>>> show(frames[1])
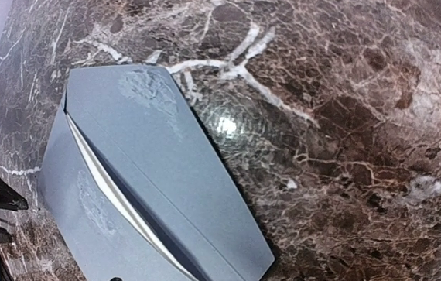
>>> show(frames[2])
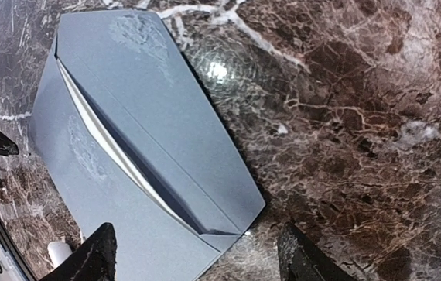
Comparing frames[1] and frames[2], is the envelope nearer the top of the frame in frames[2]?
yes

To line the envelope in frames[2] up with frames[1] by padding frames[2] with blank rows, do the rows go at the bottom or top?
top

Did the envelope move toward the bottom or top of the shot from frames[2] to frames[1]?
bottom

